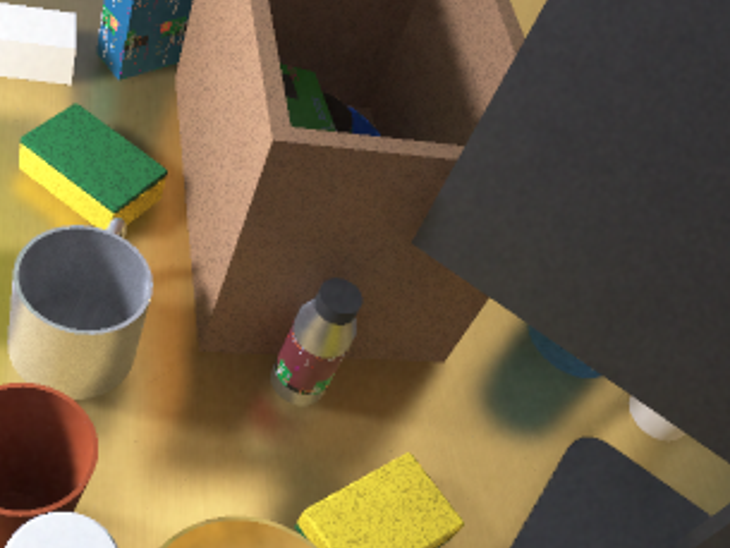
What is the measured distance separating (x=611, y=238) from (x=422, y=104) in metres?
0.31

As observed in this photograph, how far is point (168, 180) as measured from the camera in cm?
84.1

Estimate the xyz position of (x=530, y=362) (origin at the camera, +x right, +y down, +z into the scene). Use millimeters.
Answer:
(135, 73, 845)

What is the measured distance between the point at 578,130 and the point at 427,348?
27.6cm

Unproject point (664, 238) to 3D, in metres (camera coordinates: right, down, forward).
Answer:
(0.163, -0.019, 0.573)

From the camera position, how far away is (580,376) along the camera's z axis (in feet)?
2.79

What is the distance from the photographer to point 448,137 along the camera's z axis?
808mm

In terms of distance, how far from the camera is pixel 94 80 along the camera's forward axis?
2.911 feet

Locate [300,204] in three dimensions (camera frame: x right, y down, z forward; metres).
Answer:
(-0.041, -0.043, 0.634)

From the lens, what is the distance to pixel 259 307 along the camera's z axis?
2.340 ft

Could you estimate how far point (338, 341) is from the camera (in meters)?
0.69

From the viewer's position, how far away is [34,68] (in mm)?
852

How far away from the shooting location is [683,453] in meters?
0.84

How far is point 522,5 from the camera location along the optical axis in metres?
1.18
